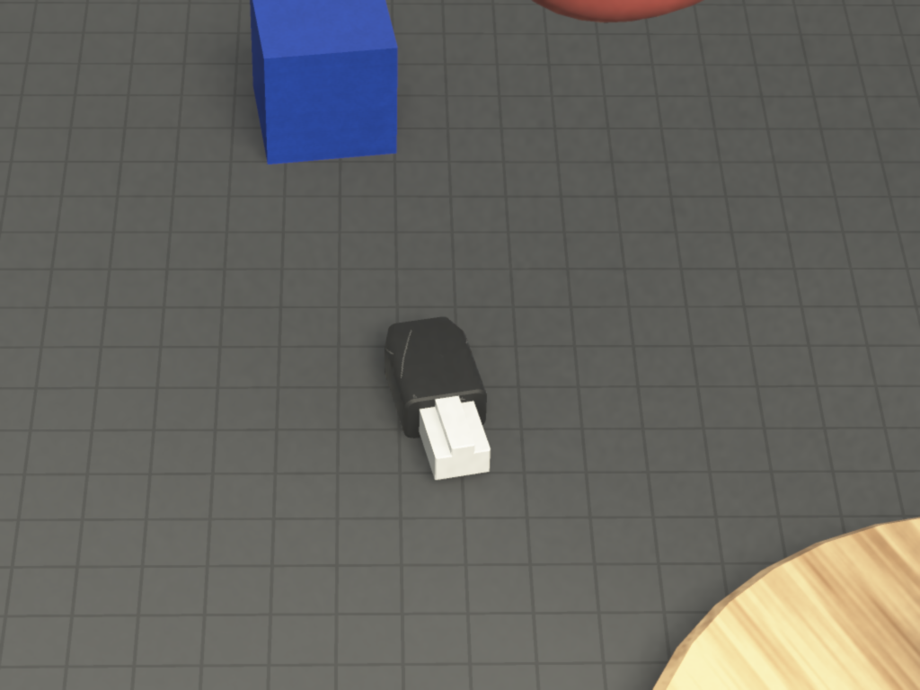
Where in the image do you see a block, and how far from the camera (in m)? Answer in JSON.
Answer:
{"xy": [324, 78], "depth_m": 0.598}

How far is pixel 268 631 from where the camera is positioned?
0.505m

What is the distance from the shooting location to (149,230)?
1.946ft

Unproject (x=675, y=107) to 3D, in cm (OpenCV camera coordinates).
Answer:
(5.3, -5.8, 63.2)

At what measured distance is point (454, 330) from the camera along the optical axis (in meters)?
0.553

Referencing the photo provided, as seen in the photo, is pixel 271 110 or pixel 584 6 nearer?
pixel 584 6

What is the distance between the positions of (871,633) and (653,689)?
4.4cm

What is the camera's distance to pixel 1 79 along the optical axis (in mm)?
634

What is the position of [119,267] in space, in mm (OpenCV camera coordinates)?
(-77, -18, 583)

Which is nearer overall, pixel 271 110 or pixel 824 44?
pixel 271 110

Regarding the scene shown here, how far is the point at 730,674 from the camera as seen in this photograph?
0.481 m

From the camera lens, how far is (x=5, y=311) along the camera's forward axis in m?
0.572

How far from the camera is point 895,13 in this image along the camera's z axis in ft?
2.178

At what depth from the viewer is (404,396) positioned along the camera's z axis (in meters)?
0.539

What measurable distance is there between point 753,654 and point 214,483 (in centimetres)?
12.1

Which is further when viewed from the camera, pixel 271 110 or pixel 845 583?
pixel 271 110

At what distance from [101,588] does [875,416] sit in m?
0.169

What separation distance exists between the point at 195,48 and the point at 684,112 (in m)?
0.123
